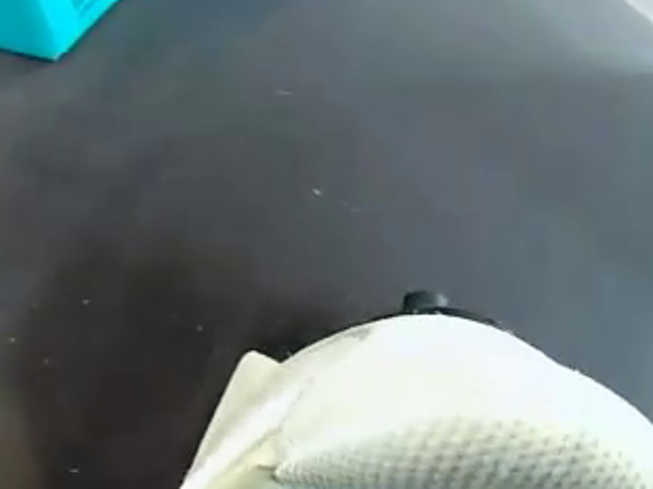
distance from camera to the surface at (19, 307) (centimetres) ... 13
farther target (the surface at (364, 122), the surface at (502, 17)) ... surface at (502, 17)
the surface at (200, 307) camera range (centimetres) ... 14
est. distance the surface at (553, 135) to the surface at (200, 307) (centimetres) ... 19
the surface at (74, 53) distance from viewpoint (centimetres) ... 17
